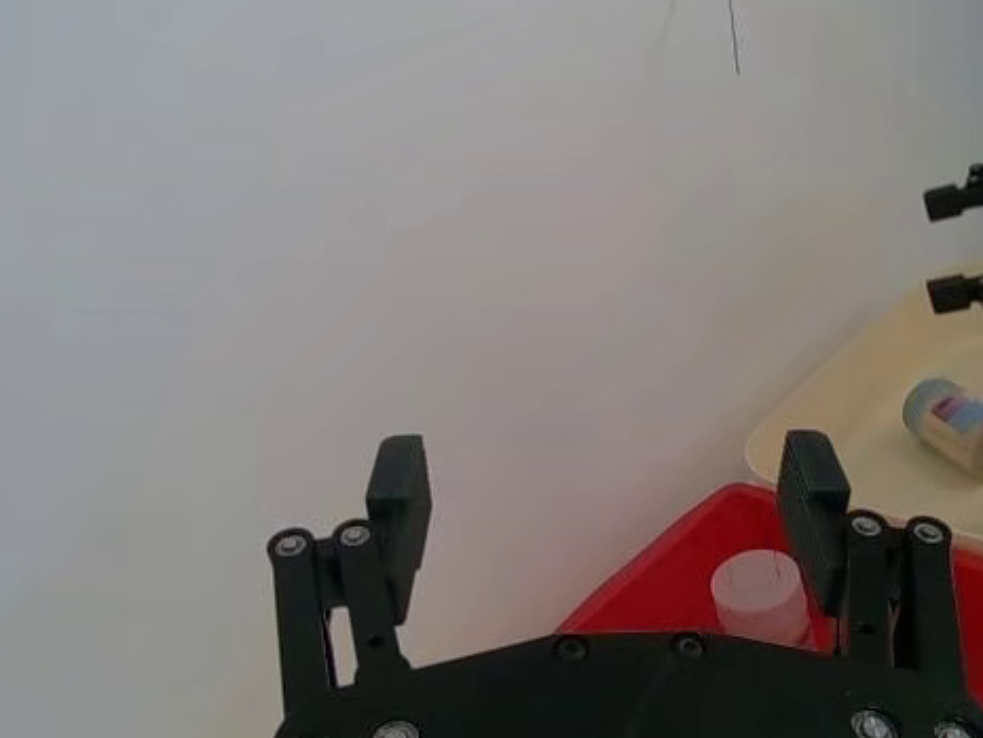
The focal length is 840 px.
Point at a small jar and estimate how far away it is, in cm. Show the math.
Pixel: (967, 426)
Edges: (943, 460), (981, 401)
Apparent size = sqrt((981 - 943)^2 + (460 - 401)^2) = 70 px
True size ≈ 5.0 cm
Depth = focal length * true size / apparent size = 840 * 5.0 / 70 = 60.0 cm
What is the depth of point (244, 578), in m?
0.444
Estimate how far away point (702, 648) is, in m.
0.112
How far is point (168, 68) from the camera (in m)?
0.385
